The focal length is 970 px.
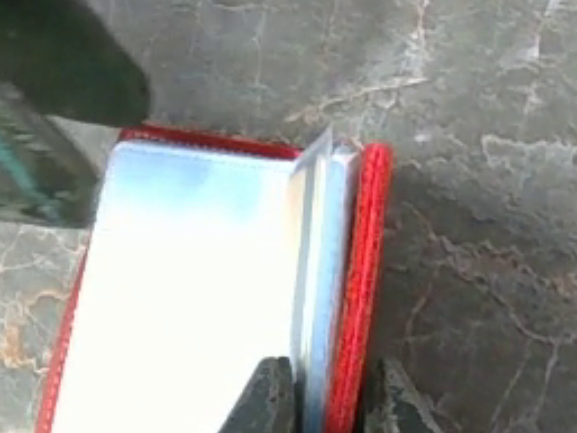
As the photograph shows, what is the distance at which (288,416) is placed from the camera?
11.7 centimetres

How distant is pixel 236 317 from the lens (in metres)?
0.21

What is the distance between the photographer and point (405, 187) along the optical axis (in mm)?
197

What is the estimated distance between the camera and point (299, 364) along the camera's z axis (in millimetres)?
134

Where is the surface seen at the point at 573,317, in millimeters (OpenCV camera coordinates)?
(51, 18, 168)

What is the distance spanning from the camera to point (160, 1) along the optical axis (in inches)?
10.26

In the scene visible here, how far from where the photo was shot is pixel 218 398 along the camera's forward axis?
0.21 metres

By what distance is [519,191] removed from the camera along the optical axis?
181mm

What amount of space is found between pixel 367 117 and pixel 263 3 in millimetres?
47

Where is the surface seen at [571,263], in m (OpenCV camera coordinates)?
(0.051, 0.008, 0.171)

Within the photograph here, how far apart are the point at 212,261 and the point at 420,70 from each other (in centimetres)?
6.3

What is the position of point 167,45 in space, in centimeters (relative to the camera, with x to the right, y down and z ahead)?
(-3.1, -4.4, 25.5)

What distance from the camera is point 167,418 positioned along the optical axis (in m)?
0.22

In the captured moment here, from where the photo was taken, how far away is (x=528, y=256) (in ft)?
0.58
